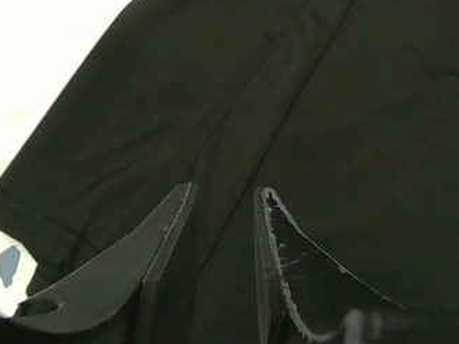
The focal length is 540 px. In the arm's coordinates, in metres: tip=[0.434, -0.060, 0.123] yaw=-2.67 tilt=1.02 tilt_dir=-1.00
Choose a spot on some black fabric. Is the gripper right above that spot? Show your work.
Black fabric: at (420, 28)
Spot straight below the gripper: (272, 198)
Error right in the image ≈ 0.071 m
Error up in the image ≈ 0.080 m
Image right, in the arm's axes = (cos(yaw), sin(yaw)) = (cos(-2.67), sin(-2.67)) = (-0.891, -0.454)
Image up, in the arm's axes = (-sin(yaw), cos(yaw)) = (0.454, -0.891)
Move = error right × image right + error up × image up = 0.071 × (-0.891, -0.454) + 0.080 × (0.454, -0.891) = (-0.027, -0.104) m
Target = tip + move = (0.434, -0.060) + (-0.027, -0.104) = (0.407, -0.164) m
Distance to move = √((-0.027)² + (-0.104)²) = 0.107 m
Lined up (within 0.02 m)? 0.107 ≥ 0.02, so no
